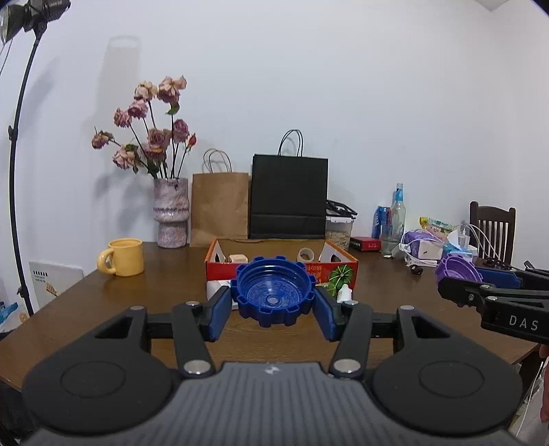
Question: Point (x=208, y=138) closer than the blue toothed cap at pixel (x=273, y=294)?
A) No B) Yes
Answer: A) No

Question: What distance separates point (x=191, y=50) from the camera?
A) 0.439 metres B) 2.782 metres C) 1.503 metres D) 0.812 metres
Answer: D) 0.812 metres

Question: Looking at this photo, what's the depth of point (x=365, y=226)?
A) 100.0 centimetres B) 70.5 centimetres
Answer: A) 100.0 centimetres

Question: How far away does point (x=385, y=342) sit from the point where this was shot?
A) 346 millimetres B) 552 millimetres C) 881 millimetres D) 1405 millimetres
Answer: A) 346 millimetres

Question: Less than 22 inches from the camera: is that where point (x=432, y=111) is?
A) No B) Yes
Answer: A) No

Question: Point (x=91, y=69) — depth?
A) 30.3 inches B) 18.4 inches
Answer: A) 30.3 inches

